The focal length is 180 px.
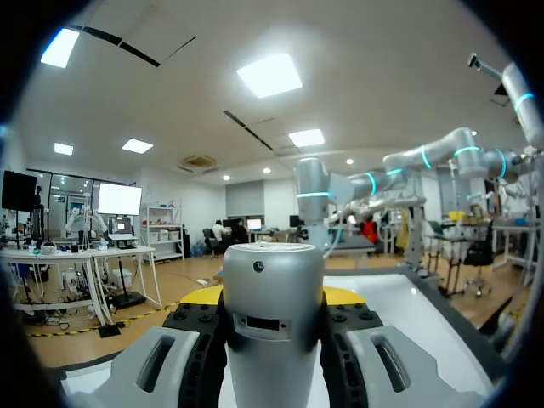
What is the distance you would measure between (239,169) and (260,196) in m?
1.157

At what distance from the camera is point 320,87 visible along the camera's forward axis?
1867 mm

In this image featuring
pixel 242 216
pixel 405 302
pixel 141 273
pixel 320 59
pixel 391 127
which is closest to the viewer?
pixel 405 302

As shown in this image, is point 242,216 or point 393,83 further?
point 242,216

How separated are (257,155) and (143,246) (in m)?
3.224

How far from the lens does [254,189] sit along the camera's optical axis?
5.648m

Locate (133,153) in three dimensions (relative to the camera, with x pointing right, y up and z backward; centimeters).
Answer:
(-325.0, 128.6, -298.6)

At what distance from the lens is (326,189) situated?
54.0 centimetres

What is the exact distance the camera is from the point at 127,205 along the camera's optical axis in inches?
64.40

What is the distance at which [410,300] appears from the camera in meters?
0.366

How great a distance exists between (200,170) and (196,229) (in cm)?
180.7

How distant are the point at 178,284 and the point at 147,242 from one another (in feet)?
6.228

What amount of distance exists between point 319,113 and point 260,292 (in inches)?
116.24

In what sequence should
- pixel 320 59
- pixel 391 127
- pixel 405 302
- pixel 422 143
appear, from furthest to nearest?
pixel 422 143, pixel 391 127, pixel 320 59, pixel 405 302

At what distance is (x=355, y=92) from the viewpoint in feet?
6.162

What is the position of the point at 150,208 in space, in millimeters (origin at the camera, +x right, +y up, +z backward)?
(-3319, 34, -3910)

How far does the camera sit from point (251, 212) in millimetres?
5638

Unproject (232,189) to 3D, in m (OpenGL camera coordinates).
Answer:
(-1.450, 0.664, -5.853)

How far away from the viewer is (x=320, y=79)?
1.726 m

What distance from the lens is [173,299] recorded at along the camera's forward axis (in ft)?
6.216

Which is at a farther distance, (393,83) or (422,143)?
(422,143)

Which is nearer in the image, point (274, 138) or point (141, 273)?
point (141, 273)

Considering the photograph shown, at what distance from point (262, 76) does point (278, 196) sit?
401.9 centimetres
